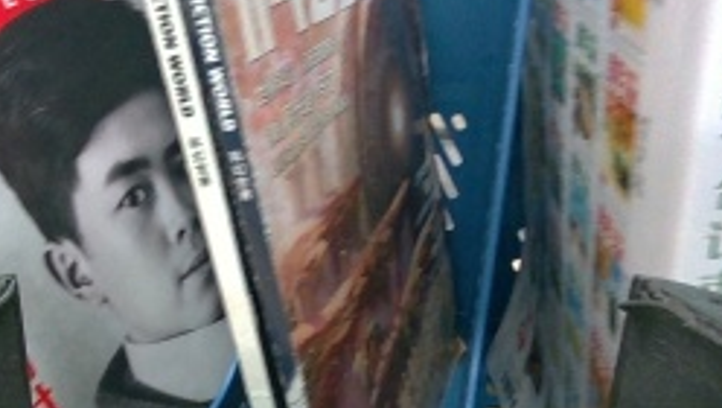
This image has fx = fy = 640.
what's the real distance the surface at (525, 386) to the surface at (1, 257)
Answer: 23.1 centimeters
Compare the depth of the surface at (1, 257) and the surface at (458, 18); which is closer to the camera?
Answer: The surface at (1, 257)
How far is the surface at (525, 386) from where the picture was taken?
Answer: 30.1 centimeters
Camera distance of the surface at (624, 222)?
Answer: 14.7 centimeters
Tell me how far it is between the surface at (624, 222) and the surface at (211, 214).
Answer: 9.2 centimeters
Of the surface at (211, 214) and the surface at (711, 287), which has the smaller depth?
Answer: The surface at (711, 287)
